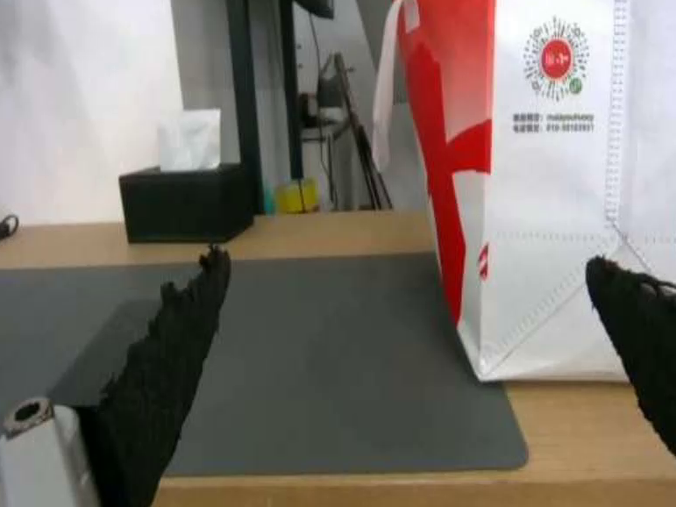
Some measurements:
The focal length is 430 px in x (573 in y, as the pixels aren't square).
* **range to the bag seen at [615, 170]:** 0.31 m.
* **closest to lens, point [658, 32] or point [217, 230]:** Point [658, 32].
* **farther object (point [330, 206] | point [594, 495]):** Point [330, 206].
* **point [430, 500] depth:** 0.29 m.
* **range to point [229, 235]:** 0.80 m.
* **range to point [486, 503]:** 0.29 m.
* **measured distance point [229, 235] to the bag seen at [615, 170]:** 0.64 m.
